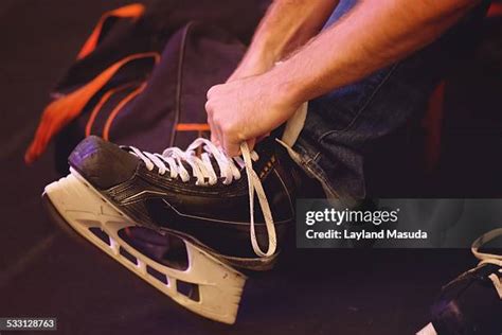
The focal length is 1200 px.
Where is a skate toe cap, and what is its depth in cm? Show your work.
Position in the image: (103, 162)
Endpoints: (71, 153), (135, 172)
Apparent size = sqrt((135 - 71)**2 + (172 - 153)**2) = 67 px
Actual size ~ 8.1 cm
Depth = focal length * actual size / apparent size = 1200 * 8.1 / 67 = 145.1 cm
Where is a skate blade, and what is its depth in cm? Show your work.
Position in the image: (173, 282)
Endpoints: (46, 189), (236, 310)
Apparent size = sqrt((236 - 46)**2 + (310 - 189)**2) = 225 px
Actual size ~ 29.1 cm
Depth = focal length * actual size / apparent size = 1200 * 29.1 / 225 = 155.2 cm
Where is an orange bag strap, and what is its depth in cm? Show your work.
Position in the image: (73, 106)
Endpoints: (24, 154), (156, 52)
Apparent size = sqrt((156 - 24)**2 + (154 - 52)**2) = 167 px
Actual size ~ 25.6 cm
Depth = focal length * actual size / apparent size = 1200 * 25.6 / 167 = 184.0 cm
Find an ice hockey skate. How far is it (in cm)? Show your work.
Position in the image: (180, 215)
Endpoints: (47, 188), (282, 234)
Apparent size = sqrt((282 - 47)**2 + (234 - 188)**2) = 239 px
Actual size ~ 30.5 cm
Depth = focal length * actual size / apparent size = 1200 * 30.5 / 239 = 153.1 cm
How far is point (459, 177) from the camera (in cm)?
169.9
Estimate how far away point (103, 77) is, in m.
1.845
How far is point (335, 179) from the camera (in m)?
1.546
